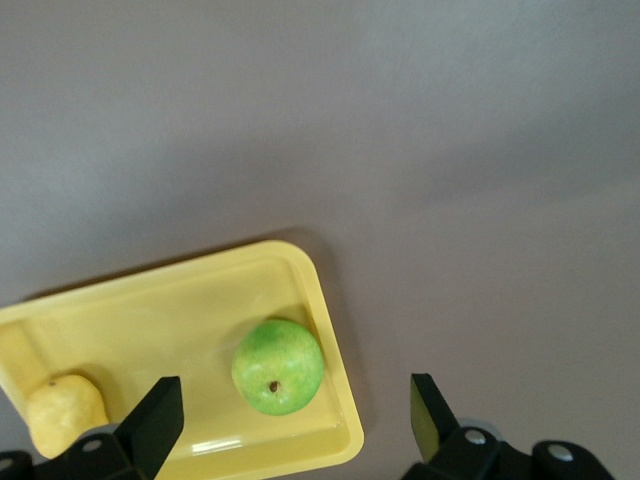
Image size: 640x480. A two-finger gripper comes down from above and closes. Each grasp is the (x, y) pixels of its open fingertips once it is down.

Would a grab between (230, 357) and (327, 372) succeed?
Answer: Yes

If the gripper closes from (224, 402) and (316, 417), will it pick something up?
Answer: No

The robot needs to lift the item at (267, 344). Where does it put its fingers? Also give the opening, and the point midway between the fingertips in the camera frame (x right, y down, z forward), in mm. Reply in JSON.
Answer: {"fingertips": [[230, 354], [328, 367]], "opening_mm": 90, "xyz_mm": [-39, 110, 354]}

